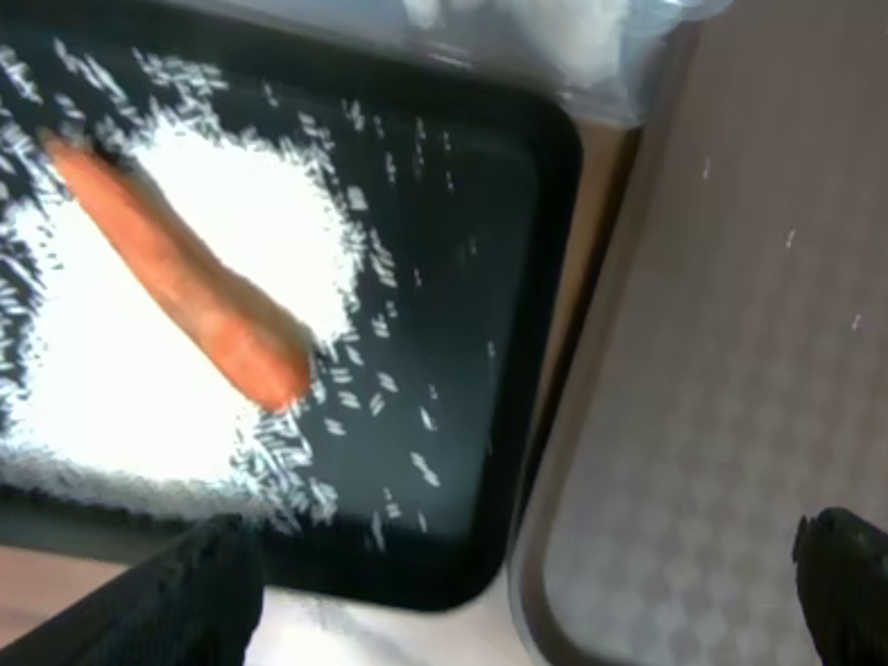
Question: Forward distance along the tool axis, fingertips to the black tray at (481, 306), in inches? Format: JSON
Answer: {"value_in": 8}

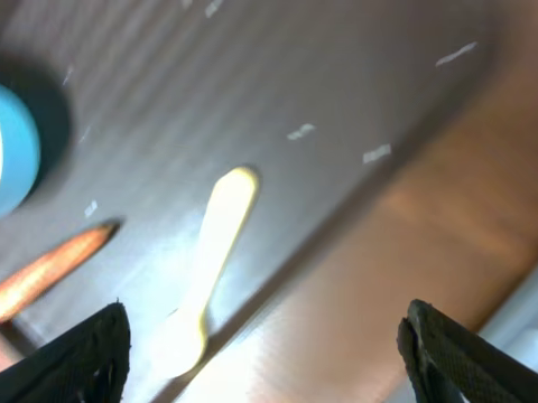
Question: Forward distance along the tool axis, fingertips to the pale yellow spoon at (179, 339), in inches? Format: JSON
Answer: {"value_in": 5}

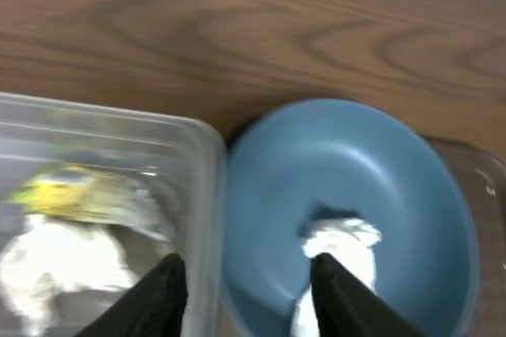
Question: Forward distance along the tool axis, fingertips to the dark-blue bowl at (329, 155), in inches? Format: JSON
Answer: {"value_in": 8}

